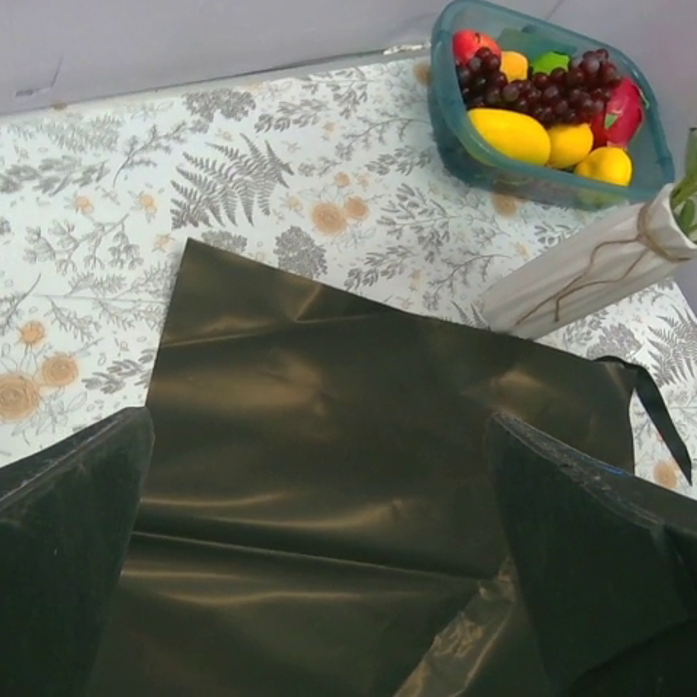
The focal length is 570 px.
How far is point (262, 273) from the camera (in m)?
0.57
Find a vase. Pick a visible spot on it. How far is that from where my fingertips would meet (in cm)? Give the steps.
Where the fingertips would meet: at (315, 422), depth ≈ 14.9 cm
Vase: at (633, 247), depth ≈ 49.6 cm
Ahead = object depth - fingertip depth = 49.6 - 14.9 = 34.7 cm
Right of the fingertips ≈ 27.6 cm
Down from the fingertips ≈ -11.1 cm
Distance = √(ahead² + right² + down²) = √(34.7² + 27.6² + (-11.1)²) = 45.7 cm
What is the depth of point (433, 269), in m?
0.67
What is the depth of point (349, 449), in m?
0.55
